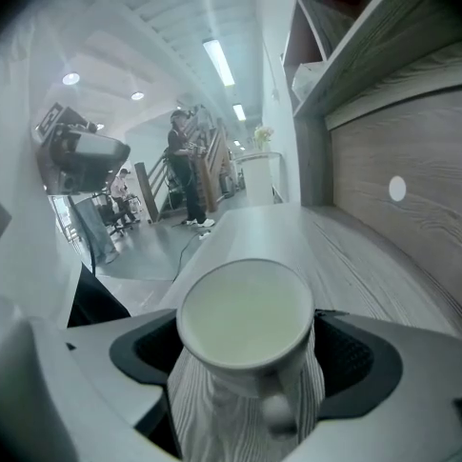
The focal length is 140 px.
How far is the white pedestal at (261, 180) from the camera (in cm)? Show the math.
Actual size ~ 27.3 cm
Edge pixels: (245, 182), (271, 179)
Apparent size = sqrt((271 - 245)**2 + (182 - 179)**2) = 26 px
Distance = focal length * actual size / apparent size = 140 * 27.3 / 26 = 147.0 cm
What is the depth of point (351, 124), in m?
0.280
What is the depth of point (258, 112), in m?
2.833
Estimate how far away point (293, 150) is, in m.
0.990
